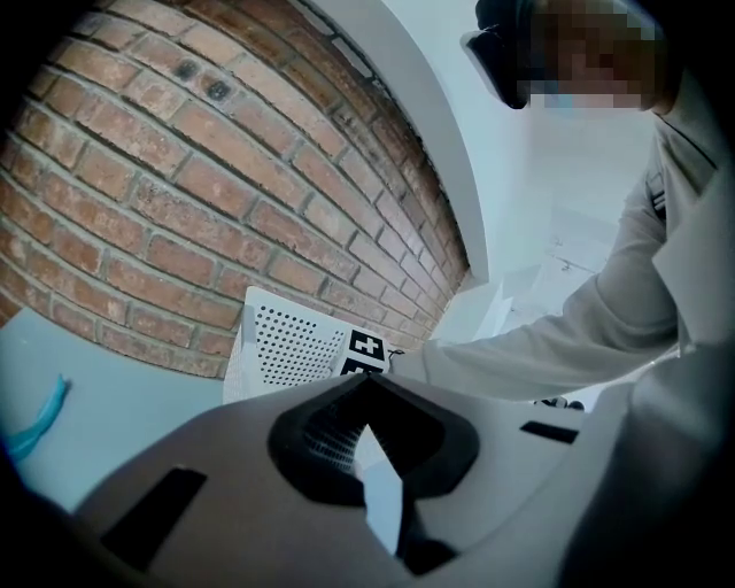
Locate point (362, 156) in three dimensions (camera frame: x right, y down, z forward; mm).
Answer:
(-7, -266, 294)

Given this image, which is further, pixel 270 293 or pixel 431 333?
pixel 431 333

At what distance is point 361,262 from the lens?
39.7 centimetres

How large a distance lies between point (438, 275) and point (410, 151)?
1.503 ft

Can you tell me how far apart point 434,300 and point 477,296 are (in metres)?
0.276

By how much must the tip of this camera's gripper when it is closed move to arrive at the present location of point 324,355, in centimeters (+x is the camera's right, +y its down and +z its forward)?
(-10.7, 10.2, 28.5)

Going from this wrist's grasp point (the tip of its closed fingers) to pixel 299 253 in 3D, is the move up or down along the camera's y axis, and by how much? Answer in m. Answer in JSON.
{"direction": "up", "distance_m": 0.121}

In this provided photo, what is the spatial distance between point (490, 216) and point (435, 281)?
318 mm

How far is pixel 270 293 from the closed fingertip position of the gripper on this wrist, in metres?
0.252

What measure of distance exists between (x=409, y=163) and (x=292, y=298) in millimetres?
416

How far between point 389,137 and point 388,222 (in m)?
0.197

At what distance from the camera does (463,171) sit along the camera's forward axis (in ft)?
1.087

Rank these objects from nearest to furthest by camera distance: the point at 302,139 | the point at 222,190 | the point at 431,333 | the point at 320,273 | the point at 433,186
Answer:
the point at 222,190
the point at 302,139
the point at 320,273
the point at 433,186
the point at 431,333

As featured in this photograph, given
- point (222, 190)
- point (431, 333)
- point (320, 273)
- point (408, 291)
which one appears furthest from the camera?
point (431, 333)

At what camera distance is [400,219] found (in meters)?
0.423

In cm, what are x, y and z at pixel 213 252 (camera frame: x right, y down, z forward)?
(-22.8, -5.8, 20.6)

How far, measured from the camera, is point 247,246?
0.237 metres

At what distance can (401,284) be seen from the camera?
527mm

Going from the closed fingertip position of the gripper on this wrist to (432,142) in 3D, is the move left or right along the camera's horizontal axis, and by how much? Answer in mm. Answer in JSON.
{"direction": "right", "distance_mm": 141}

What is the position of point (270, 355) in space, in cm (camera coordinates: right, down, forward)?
(-19.2, 13.0, 31.2)

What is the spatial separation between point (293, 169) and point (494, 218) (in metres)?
0.649

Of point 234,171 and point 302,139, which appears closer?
point 234,171

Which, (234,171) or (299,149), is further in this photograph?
(299,149)

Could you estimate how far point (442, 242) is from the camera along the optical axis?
0.599m

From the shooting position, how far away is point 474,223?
479 mm

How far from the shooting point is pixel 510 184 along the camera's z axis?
0.563 m

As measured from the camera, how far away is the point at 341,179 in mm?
291
